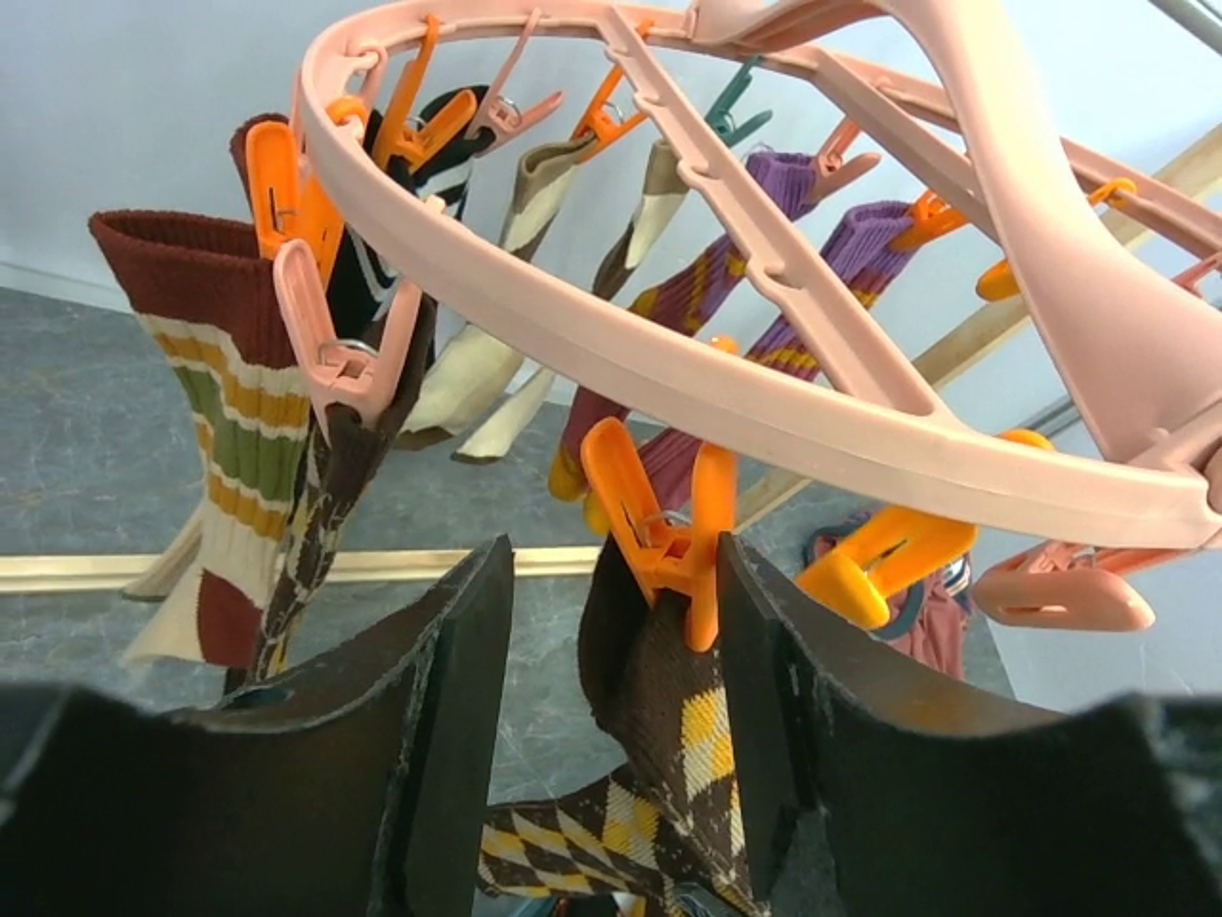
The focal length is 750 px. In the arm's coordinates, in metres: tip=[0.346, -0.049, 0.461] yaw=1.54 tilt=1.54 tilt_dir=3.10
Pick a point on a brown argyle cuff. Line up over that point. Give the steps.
Brown argyle cuff: pixel (640, 669)
Going straight down, the gripper lands at: (613, 554)
Offset right in the image ≈ 0.025 m
Offset up in the image ≈ -0.006 m
Image right, in the arm's axes = (cos(yaw), sin(yaw)) = (cos(1.54), sin(1.54)) = (0.031, 1.000)
Image up, in the arm's axes = (-sin(yaw), cos(yaw)) = (-1.000, 0.031)
Move = offset right × image right + offset up × image up = 0.025 × (0.031, 1.000) + (-0.006) × (-1.000, 0.031) = (0.007, 0.025) m
New position = tip + move = (0.346, -0.049) + (0.007, 0.025) = (0.353, -0.024) m
Distance to move = √(0.007² + 0.025²) = 0.026 m
Lined up already (within 0.02 m)? 0.026 ≥ 0.02, so no
